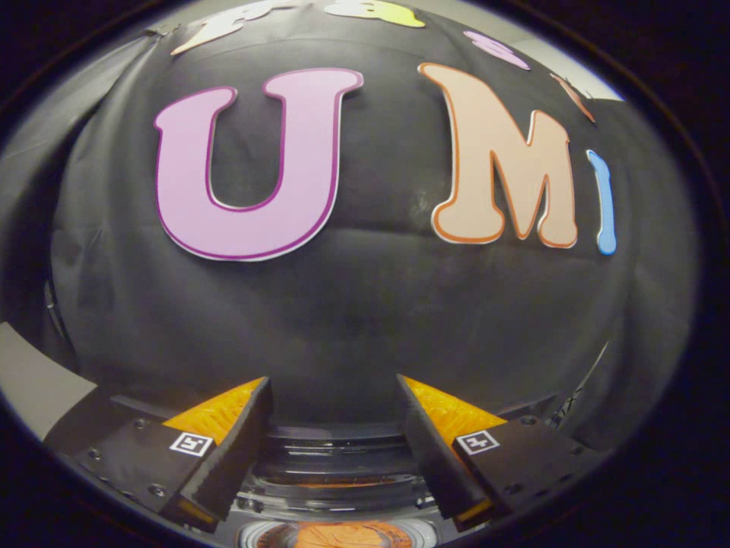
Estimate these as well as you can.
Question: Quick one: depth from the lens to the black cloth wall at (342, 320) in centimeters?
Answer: 30.7

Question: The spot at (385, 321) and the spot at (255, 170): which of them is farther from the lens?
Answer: spot at (385, 321)

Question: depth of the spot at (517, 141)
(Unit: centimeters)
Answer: 24.5

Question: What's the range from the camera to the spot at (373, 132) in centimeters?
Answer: 23.8

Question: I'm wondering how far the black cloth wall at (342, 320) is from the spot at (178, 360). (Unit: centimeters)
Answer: 30.4

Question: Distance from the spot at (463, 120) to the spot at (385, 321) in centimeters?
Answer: 30.8

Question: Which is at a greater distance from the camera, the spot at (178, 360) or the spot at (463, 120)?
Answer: spot at (178, 360)

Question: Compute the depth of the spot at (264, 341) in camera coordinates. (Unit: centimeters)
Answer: 31.1

